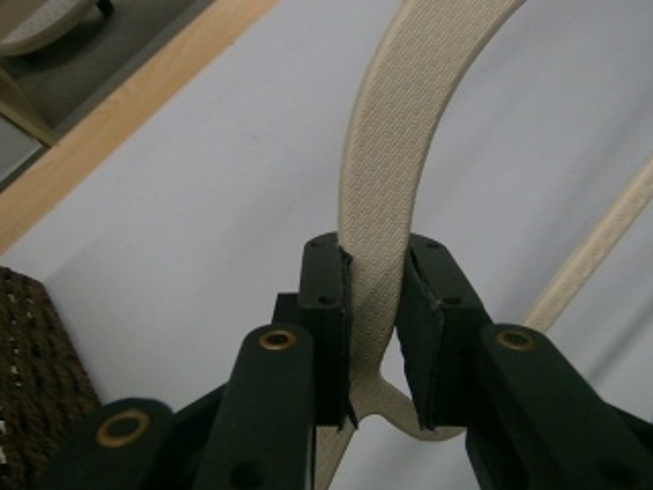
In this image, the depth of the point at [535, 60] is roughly eleven inches.
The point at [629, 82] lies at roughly ten inches from the camera.
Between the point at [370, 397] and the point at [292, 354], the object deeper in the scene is the point at [370, 397].
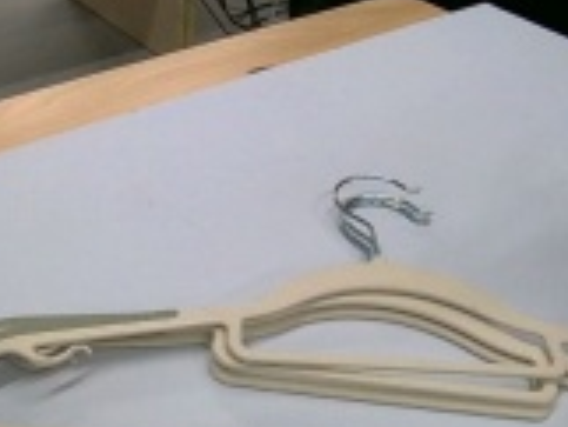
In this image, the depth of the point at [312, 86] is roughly twenty-three inches.
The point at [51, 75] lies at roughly seventy-one inches from the camera.
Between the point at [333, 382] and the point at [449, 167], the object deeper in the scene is the point at [449, 167].
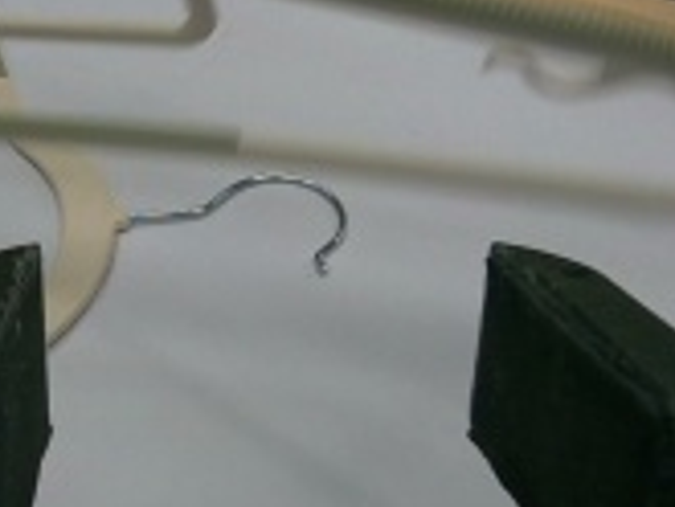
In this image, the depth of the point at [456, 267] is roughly twelve inches.
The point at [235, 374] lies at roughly eleven inches from the camera.
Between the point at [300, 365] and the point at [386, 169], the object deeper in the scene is the point at [386, 169].
